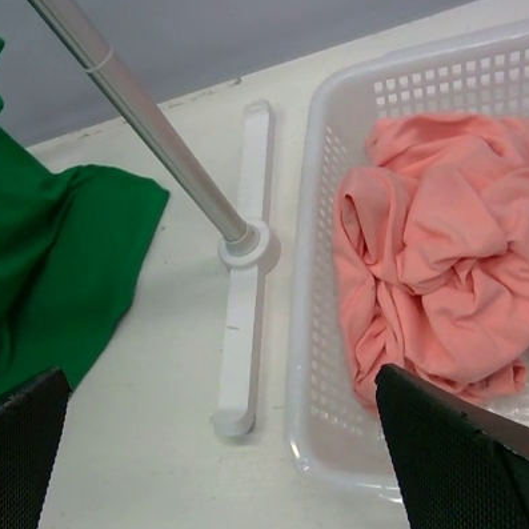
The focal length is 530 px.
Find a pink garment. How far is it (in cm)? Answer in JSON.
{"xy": [489, 232], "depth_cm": 34.7}
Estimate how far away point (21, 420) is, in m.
0.12
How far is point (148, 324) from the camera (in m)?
0.55
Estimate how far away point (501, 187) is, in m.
0.36
